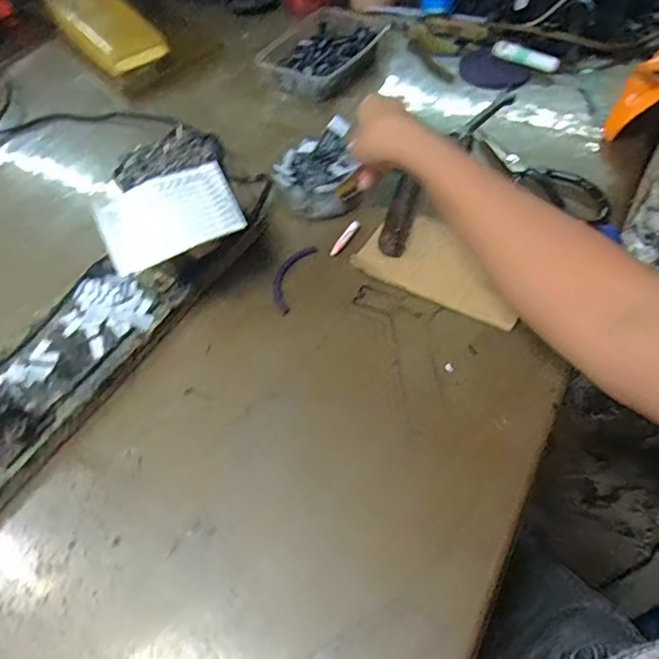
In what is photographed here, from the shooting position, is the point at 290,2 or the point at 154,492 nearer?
the point at 154,492

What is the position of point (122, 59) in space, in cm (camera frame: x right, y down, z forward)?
(-28.7, -37.5, 74.9)

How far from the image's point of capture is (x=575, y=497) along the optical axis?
29.52 inches

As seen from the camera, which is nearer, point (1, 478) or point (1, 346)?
point (1, 478)

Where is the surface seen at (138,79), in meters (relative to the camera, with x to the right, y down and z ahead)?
(-0.267, -0.350, 0.756)

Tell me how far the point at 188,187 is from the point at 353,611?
1.102 feet

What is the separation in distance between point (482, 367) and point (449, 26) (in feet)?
1.876

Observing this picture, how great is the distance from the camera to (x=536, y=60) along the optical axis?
27.52 inches

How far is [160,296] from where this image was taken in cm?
48.6

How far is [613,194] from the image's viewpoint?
620 mm

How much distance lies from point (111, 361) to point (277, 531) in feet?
0.652

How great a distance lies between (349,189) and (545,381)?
26.2 cm

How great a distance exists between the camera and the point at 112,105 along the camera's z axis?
72.6 cm

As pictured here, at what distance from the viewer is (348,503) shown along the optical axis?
0.392 metres

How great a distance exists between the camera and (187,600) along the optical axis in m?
0.352

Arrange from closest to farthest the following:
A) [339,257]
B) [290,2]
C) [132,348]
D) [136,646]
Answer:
1. [136,646]
2. [132,348]
3. [339,257]
4. [290,2]

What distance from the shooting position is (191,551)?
36.9 centimetres

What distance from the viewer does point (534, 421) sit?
0.408 meters

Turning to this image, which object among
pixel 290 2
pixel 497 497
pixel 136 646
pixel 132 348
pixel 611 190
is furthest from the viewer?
pixel 290 2

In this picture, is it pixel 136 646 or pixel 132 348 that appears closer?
pixel 136 646

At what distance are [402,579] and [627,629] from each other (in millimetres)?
249

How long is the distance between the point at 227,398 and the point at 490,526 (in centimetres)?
22.3

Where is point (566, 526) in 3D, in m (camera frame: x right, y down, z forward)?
(0.349, 0.290, 0.794)
